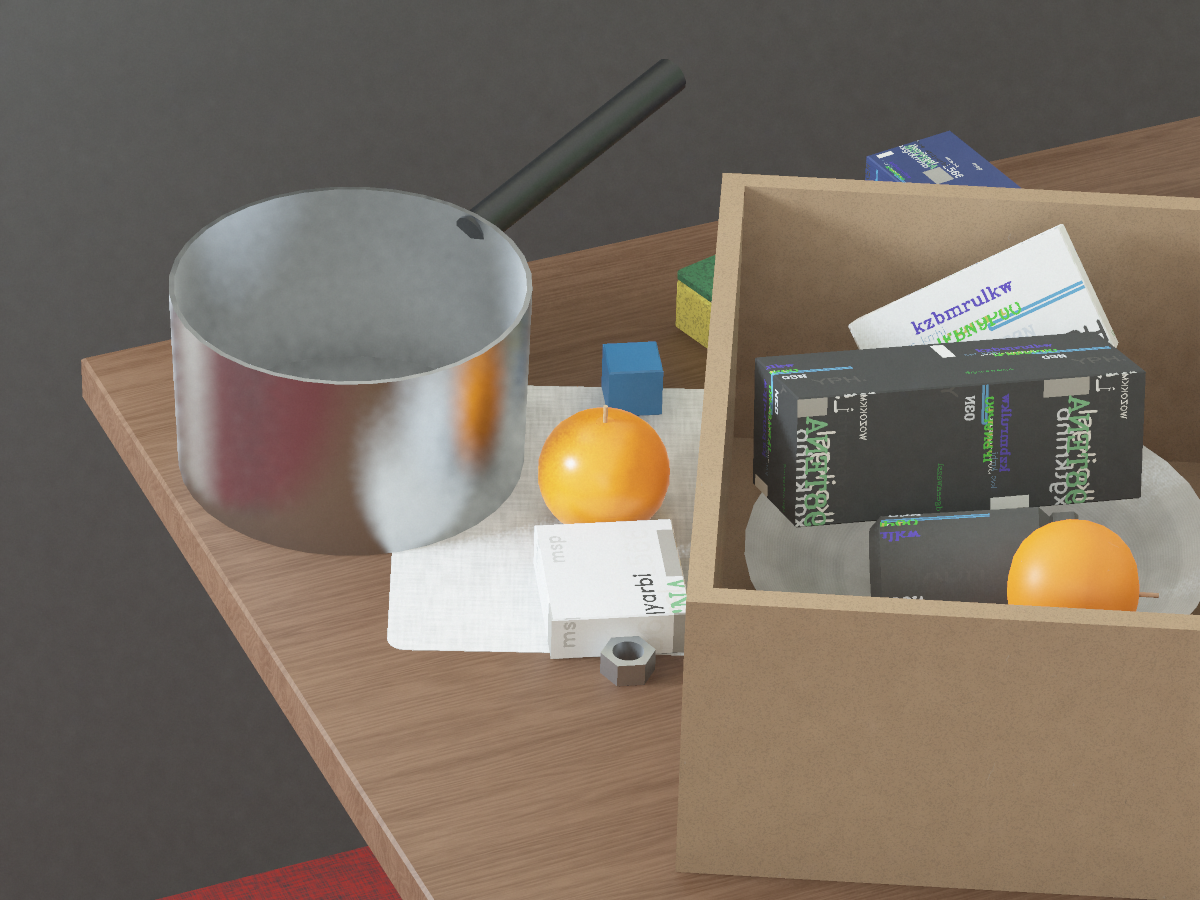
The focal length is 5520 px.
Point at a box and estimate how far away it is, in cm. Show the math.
Position in the image: (948, 428)
Edge pixels: (753, 444), (1143, 414)
Size in the image = sqrt((1143 - 753)^2 + (444 - 414)^2) = 391 px
Real size: about 20.4 cm
Depth = focal length * real size / size in the image = 5520 * 20.4 / 391 = 288.0 cm
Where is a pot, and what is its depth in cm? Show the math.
Position in the image: (367, 322)
Edge pixels: (403, 191), (509, 495)
Size in the image = sqrt((509 - 403)^2 + (495 - 191)^2) = 322 px
Real size: about 18.9 cm
Depth = focal length * real size / size in the image = 5520 * 18.9 / 322 = 324.0 cm
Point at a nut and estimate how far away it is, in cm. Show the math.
Position in the image: (627, 661)
Edge pixels: (600, 661), (654, 661)
Size in the image = 654 - 600 = 54 px
Real size: about 2.9 cm
Depth = focal length * real size / size in the image = 5520 * 2.9 / 54 = 296.4 cm
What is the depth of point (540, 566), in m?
2.979
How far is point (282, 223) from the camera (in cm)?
311.5
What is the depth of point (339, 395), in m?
2.956
